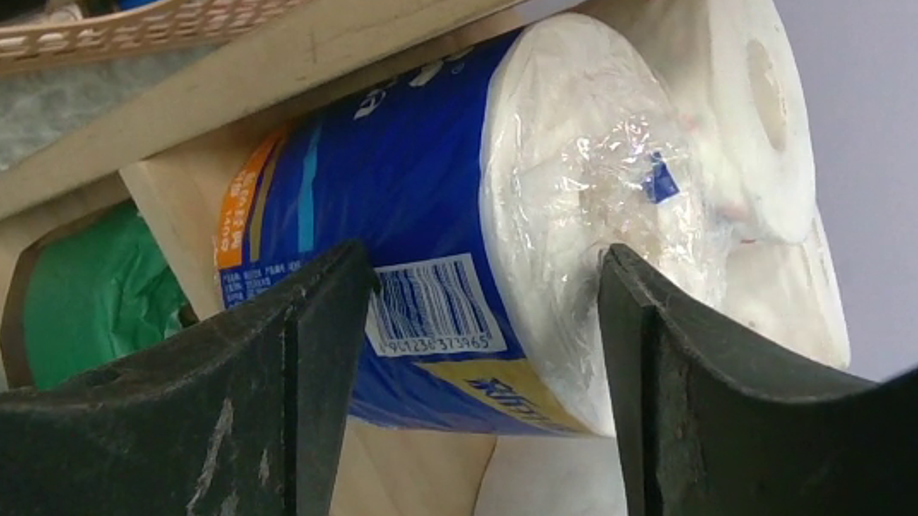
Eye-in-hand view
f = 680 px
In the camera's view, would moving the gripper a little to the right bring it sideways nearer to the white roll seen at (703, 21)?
Yes
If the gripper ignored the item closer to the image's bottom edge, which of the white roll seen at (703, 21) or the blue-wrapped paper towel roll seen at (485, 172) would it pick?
The white roll
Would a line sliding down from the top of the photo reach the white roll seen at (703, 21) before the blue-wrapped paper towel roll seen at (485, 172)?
Yes
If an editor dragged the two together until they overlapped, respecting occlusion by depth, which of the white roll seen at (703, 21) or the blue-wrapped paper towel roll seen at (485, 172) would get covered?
The white roll
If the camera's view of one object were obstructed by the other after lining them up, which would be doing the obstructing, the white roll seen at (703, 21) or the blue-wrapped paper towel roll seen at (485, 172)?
The blue-wrapped paper towel roll
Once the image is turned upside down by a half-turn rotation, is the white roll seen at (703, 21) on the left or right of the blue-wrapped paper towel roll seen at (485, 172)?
Left
